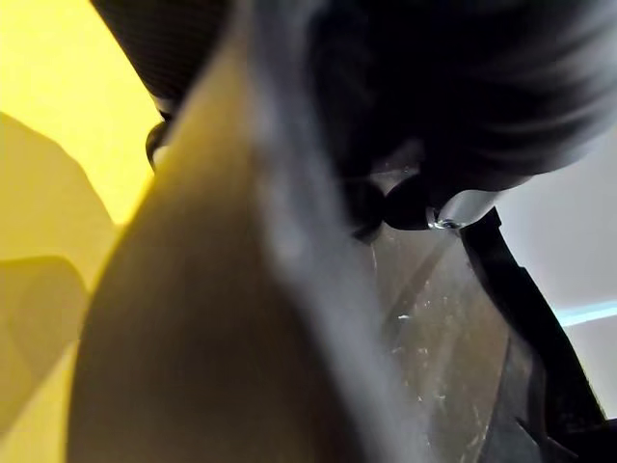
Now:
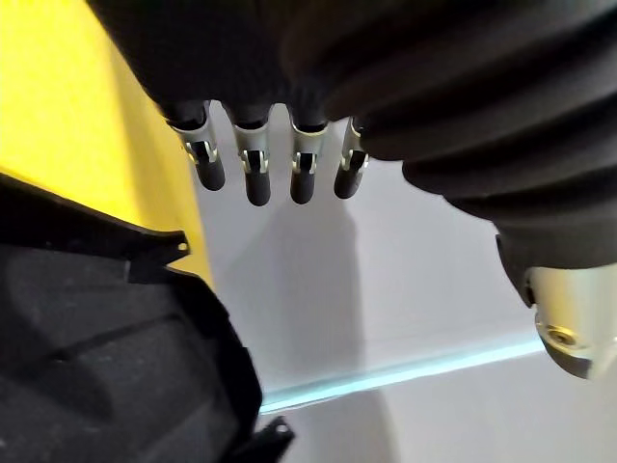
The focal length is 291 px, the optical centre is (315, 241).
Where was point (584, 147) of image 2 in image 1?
moved
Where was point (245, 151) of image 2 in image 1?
moved
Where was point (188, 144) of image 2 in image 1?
moved
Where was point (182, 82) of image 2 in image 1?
on the gripper
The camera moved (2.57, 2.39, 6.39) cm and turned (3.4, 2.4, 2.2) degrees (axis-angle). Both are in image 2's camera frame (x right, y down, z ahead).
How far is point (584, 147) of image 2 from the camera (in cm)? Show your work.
Match in image 1: it moved, so can't triangulate
Estimated depth: about 6.9 cm
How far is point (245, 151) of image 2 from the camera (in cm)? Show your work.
Match in image 1: it moved, so can't triangulate
Estimated depth: about 15.2 cm
